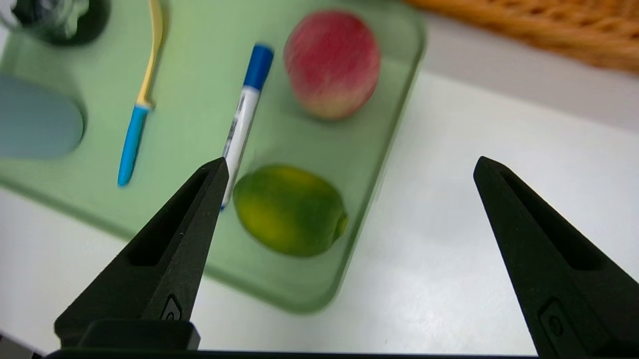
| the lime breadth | 3 in |
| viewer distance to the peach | 8 in |
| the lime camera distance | 8 in |
